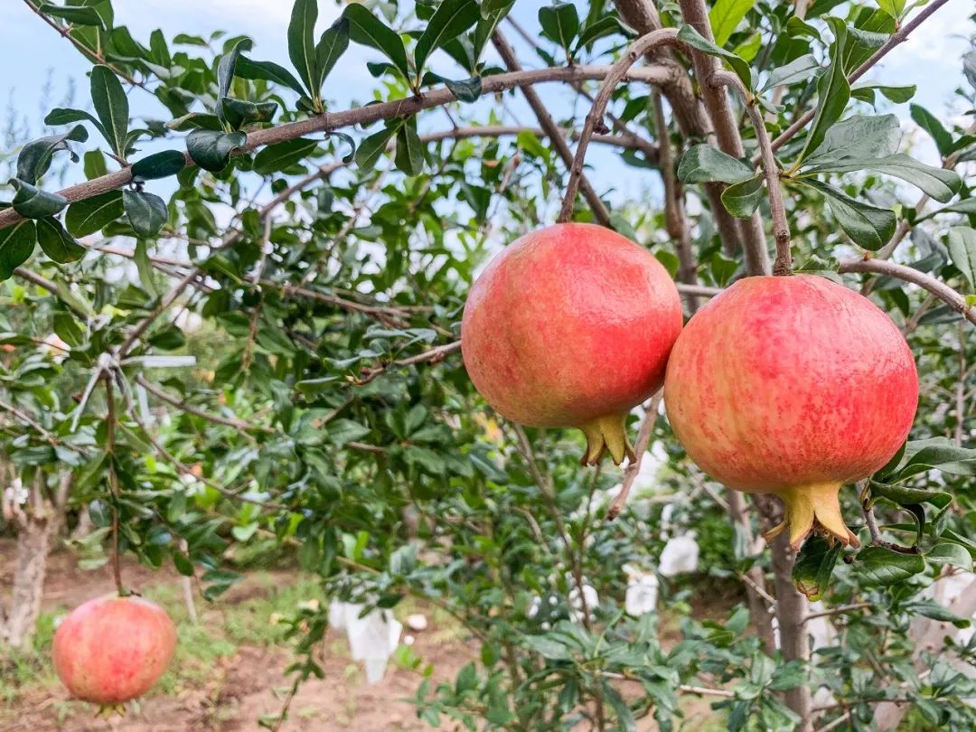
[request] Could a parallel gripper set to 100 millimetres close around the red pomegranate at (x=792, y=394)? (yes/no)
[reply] Yes.
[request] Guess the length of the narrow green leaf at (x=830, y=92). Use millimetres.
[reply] 50 millimetres.
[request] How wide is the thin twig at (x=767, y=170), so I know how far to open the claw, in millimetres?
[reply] 6 millimetres.
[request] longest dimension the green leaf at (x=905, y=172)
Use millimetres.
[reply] 57 millimetres.
